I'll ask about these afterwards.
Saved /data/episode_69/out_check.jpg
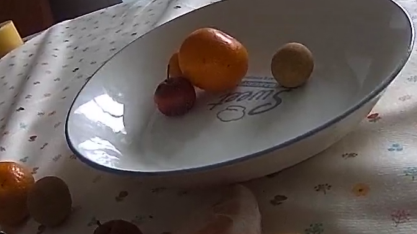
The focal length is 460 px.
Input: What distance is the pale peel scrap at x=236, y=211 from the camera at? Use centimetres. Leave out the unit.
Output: 18.7
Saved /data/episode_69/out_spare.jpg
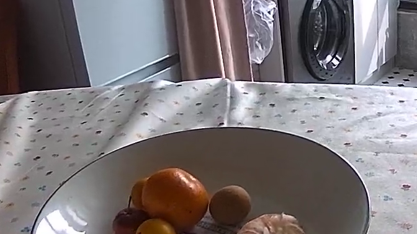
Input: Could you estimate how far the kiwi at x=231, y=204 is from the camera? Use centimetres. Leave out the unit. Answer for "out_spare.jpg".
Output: 29.9
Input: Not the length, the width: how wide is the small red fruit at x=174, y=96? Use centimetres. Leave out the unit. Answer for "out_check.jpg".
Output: 2.6
